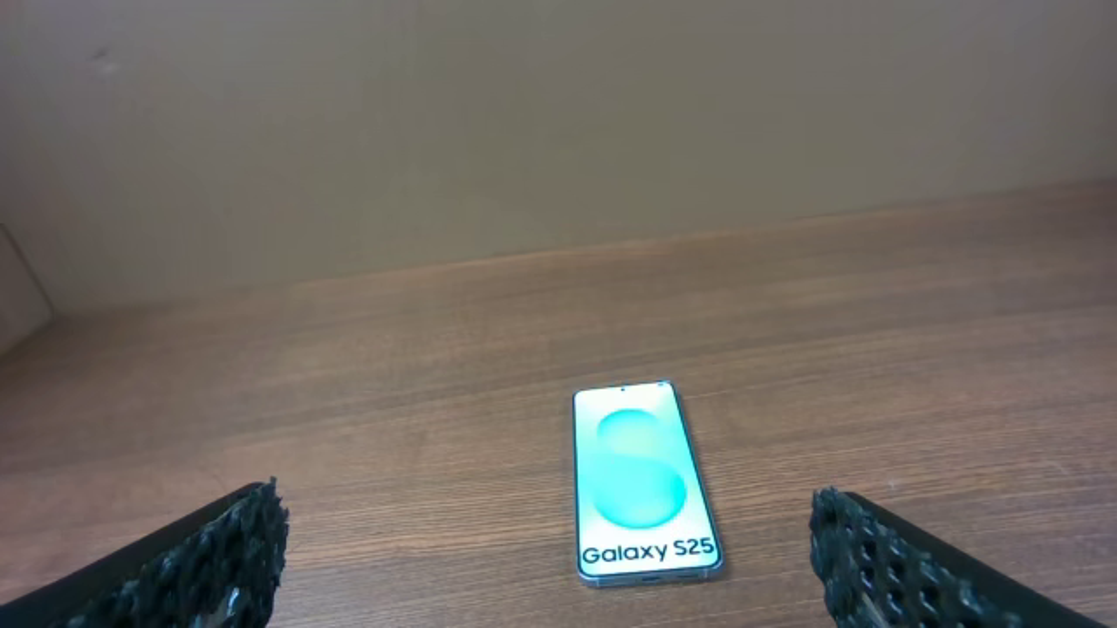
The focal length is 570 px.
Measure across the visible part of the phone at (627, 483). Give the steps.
Real size ≈ 6.9 cm
Opposite edges: (576, 488), (701, 478)
Size in pixels = √((701 - 576)² + (488 - 478)²) = 125 px
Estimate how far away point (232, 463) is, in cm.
37.3
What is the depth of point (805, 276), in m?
0.508
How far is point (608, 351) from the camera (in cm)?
44.0
